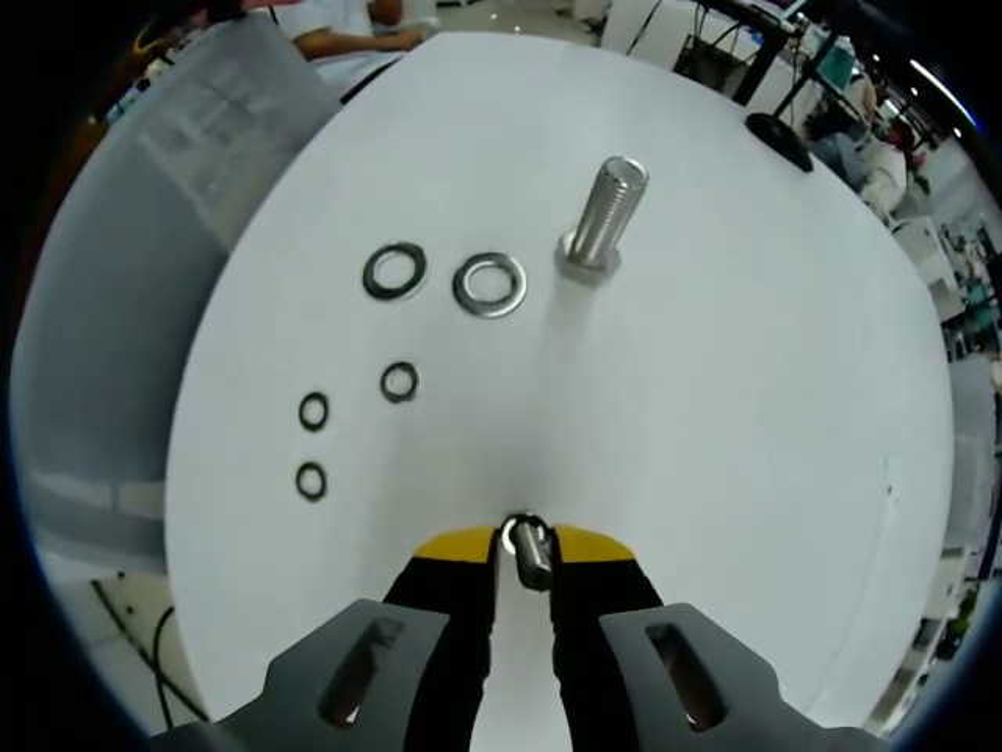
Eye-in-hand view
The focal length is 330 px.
<question>how wide the small steel washer at pixel (489, 309) is?</question>
<answer>My estimate is 36 millimetres.</answer>
